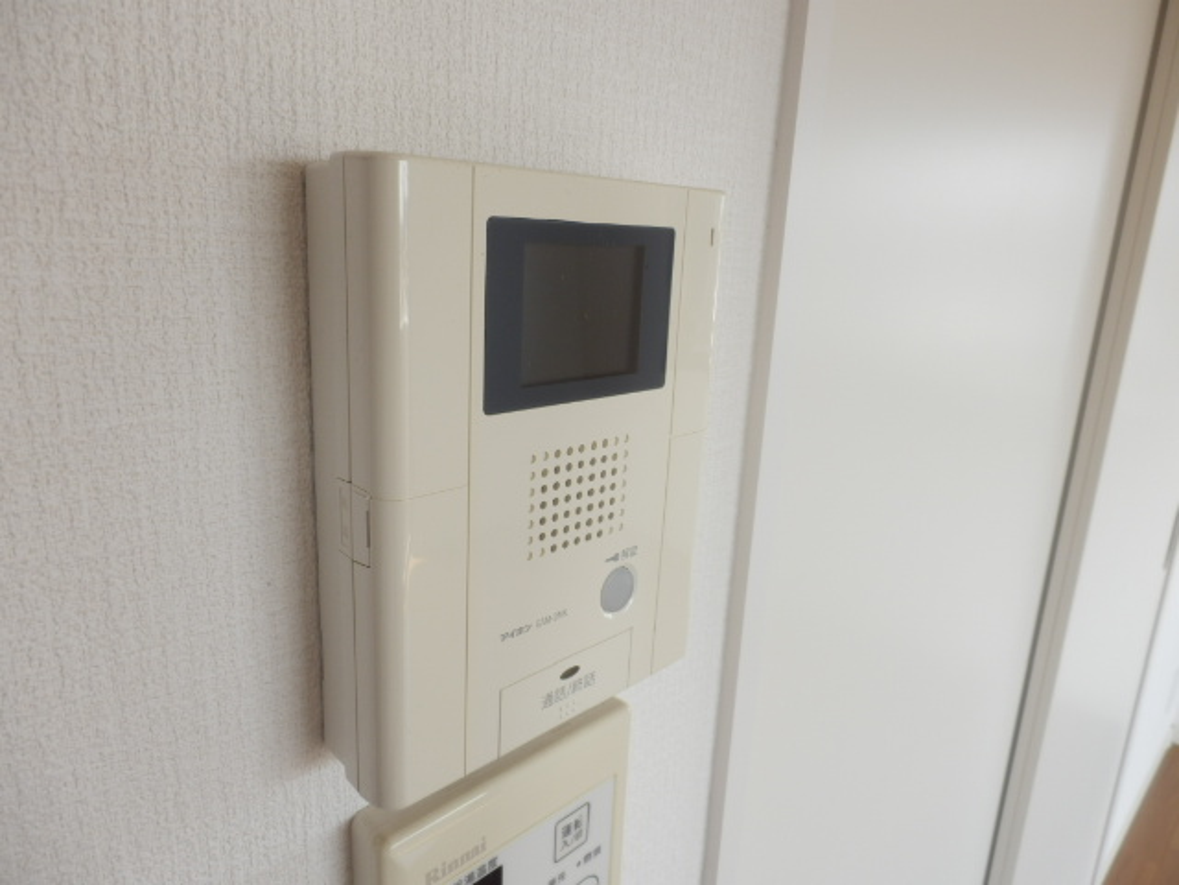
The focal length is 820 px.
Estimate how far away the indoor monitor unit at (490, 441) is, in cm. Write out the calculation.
Edge pixels: (406, 155), (406, 807)
Physical size ≈ 23.0 cm
Apparent size = 807 - 155 = 652 px
Depth = focal length * physical size / apparent size = 820 * 23.0 / 652 = 28.9 cm
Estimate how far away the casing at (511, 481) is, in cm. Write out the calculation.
Edge pixels: (403, 154), (403, 807)
Physical size ≈ 23.1 cm
Apparent size = 807 - 154 = 653 px
Depth = focal length * physical size / apparent size = 820 * 23.1 / 653 = 29.0 cm
